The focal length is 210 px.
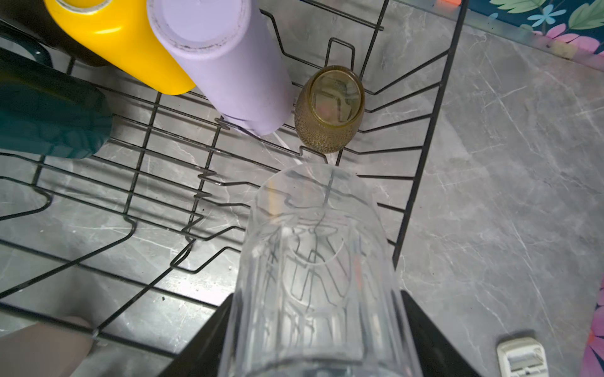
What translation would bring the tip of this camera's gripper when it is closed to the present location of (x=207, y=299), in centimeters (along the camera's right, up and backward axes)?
(-13.8, -9.2, -17.7)

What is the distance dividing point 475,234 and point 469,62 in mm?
220

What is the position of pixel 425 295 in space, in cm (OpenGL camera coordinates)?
(14.5, -14.3, -28.2)

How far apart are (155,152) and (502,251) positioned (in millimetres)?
468

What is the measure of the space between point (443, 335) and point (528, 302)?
0.348 m

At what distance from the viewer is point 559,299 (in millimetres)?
290

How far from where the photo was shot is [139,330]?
26.9cm

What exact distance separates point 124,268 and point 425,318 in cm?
34.7

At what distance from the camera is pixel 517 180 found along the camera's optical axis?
0.948ft

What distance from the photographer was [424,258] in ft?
0.928

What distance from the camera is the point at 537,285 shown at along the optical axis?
0.289 m

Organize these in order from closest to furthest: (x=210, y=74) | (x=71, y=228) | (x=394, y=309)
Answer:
(x=394, y=309) < (x=210, y=74) < (x=71, y=228)

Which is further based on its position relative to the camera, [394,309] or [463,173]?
[463,173]

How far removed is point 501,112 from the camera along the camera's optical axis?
0.289 metres

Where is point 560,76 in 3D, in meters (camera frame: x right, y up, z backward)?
(0.340, 0.137, -0.293)

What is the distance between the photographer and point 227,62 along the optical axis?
128mm

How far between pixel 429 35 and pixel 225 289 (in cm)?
41.6

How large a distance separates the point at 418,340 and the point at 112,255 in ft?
1.165

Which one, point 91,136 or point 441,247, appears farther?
point 441,247

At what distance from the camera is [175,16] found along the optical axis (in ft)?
0.389

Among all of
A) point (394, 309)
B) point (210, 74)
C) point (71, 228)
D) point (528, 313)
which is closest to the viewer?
point (394, 309)

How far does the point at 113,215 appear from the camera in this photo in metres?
0.267

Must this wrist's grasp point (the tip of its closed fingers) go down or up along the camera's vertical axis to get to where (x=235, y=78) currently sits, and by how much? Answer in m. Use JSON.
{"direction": "up", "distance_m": 0.116}

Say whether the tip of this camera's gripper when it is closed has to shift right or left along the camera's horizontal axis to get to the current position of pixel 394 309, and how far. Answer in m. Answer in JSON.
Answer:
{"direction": "right", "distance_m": 0.029}

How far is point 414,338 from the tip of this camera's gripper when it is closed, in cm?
4.1

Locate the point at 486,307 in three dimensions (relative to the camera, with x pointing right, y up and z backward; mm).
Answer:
(229, -160, -285)

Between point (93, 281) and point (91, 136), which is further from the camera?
point (93, 281)
